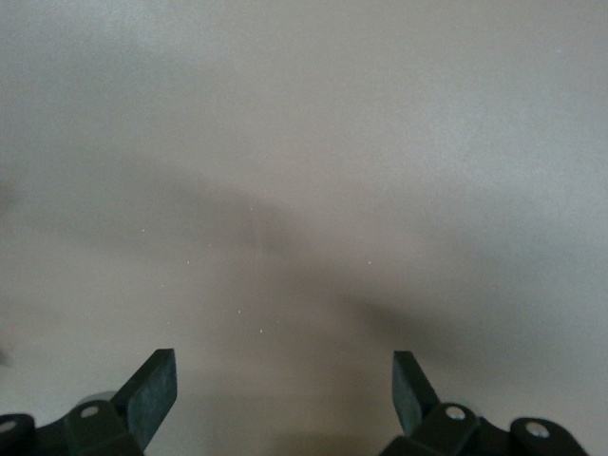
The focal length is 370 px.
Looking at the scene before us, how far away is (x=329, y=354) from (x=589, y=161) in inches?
9.95

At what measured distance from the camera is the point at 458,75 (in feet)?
0.825

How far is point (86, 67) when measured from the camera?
0.834ft

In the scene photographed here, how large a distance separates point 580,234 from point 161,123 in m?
0.330

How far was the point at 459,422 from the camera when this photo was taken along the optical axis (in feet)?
0.329

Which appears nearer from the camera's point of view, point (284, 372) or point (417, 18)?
point (417, 18)

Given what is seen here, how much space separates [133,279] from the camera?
303mm

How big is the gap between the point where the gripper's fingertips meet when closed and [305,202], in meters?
0.144

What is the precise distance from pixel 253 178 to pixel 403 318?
0.558 ft

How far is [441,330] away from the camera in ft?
1.031

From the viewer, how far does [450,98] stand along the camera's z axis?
0.256 metres

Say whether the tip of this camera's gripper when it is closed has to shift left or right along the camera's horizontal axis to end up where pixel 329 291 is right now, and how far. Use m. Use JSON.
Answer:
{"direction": "right", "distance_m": 0.029}

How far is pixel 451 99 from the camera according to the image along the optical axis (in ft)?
0.842

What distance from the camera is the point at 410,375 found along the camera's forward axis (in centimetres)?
12.8

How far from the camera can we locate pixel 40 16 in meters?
0.245

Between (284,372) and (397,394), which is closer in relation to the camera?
(397,394)

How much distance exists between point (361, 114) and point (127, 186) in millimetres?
183

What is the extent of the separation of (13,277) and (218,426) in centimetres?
22.2

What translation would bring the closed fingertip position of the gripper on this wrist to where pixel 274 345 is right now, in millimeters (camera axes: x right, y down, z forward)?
(-18, 36, 156)

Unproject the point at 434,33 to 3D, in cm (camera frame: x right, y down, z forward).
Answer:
(8.5, -13.3, 24.4)

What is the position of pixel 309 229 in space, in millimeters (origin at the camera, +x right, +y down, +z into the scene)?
(2, -2, 288)

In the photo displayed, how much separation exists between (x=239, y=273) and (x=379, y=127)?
0.156 m

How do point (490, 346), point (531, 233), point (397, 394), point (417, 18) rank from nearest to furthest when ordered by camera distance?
point (397, 394)
point (417, 18)
point (531, 233)
point (490, 346)

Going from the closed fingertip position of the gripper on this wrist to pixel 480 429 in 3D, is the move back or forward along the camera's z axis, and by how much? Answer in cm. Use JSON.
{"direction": "back", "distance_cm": 6.4}

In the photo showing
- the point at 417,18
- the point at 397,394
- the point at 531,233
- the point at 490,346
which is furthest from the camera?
the point at 490,346

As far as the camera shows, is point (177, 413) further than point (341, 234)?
Yes

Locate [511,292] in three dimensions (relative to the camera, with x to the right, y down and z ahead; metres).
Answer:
(0.169, 0.050, 0.302)
